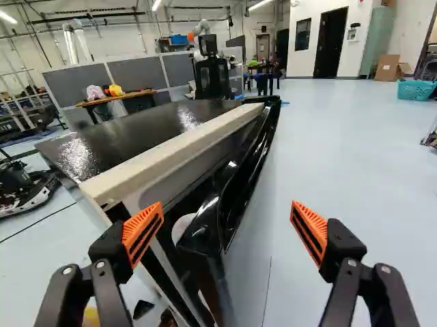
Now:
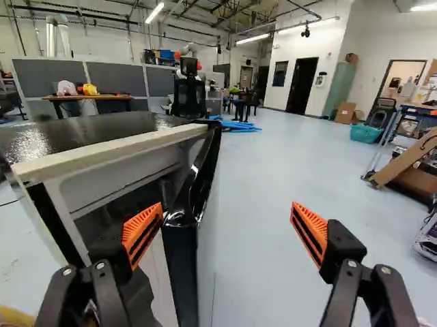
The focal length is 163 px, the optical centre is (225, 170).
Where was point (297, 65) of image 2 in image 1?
[322, 21]
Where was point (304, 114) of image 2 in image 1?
[336, 77]
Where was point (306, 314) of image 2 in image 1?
hidden
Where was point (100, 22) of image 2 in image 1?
[110, 20]
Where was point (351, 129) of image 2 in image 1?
[399, 87]
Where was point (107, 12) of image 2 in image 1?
[114, 8]
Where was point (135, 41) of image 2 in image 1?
[145, 33]
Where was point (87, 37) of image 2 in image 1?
[101, 39]
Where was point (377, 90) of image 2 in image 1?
[424, 36]
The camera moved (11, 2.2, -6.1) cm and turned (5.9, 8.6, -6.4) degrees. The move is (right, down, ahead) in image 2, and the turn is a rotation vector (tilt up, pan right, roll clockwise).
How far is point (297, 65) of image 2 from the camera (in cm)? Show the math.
Match in image 1: (322, 21)
Lens distortion: too large to triangulate
Depth ≈ 640.1 cm
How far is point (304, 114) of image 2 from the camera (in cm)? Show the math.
Match in image 1: (336, 77)
Lens distortion: small
Corrected for the turn = (336, 77) rotated by (-5.9, -8.6, 6.4) degrees = (307, 115)
Shift in x = 307 − 304 = 3 px, too small to triangulate
Depth ≈ 660.4 cm
